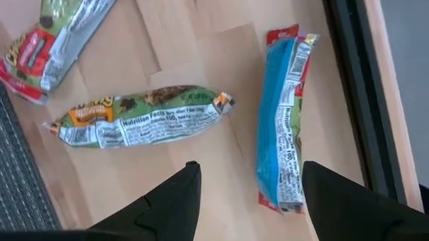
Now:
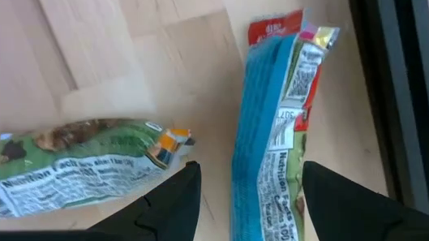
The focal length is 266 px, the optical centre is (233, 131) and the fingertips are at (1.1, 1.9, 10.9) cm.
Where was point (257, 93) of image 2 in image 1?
[274, 70]
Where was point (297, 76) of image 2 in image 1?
[296, 60]
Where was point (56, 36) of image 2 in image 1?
[150, 38]
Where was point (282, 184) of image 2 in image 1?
[288, 127]
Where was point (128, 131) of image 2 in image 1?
[200, 90]
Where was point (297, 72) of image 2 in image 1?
[296, 58]
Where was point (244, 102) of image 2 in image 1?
[266, 75]
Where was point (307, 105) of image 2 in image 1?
[302, 79]
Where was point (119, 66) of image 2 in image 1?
[187, 56]
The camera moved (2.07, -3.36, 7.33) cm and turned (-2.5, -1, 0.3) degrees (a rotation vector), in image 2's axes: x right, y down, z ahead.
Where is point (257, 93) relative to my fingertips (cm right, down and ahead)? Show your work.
Match in image 1: (274, 70)
Lens distortion: small
Without the rotation = (274, 70) rotated by (2.5, 1, -0.3) degrees = (279, 57)
Shift in y = 57 − 93 = -36 px
Pixels from centre = 57 − 131 = -74 px
Depth = (focal length × move down − pixels from centre × move ahead) ÷ shift = (266 × (-3.36) − (-74) × 7.33) ÷ (-36) = (-893.76 − (-542.42)) ÷ (-36) = -351.34 ÷ (-36) = 9.8 cm
Right of the camera = (x − centre x) × depth ÷ focal length = (257 − 233) × 9.8 ÷ 266 = 0.9 cm
Down from the camera = (y − centre y) × depth ÷ focal length = (93 − 131) × 9.8 ÷ 266 = -1.4 cm
From the fingertips = (right, down, depth) − fingertips = (0.9, -1.4, 9.8) − (1.1, 1.9, 10.9) = (-0.2, -3.3, -1.1) cm
Is that point where the fingertips would close? no
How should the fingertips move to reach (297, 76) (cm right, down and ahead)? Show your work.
Match in image 1: (296, 60)
Lens distortion: small
Without the rotation = (296, 60) rotated by (2.5, 1, -0.3) degrees = (301, 47)
Shift in y = 47 − 76 = -29 px
Pixels from centre = 47 − 131 = -84 px
Depth = (focal length × move down − pixels from centre × move ahead) ÷ shift = (266 × (-3.36) − (-84) × 7.33) ÷ (-29) = (-893.76 − (-615.72)) ÷ (-29) = -278.04 ÷ (-29) = 9.6 cm
Right of the camera = (x − centre x) × depth ÷ focal length = (297 − 233) × 9.6 ÷ 266 = 2.3 cm
Down from the camera = (y − centre y) × depth ÷ focal length = (76 − 131) × 9.6 ÷ 266 = -2.0 cm
From the fingertips = (right, down, depth) − fingertips = (2.3, -2.0, 9.6) − (1.1, 1.9, 10.9) = (1.2, -3.9, -1.3) cm
Is that point where the fingertips would close? no
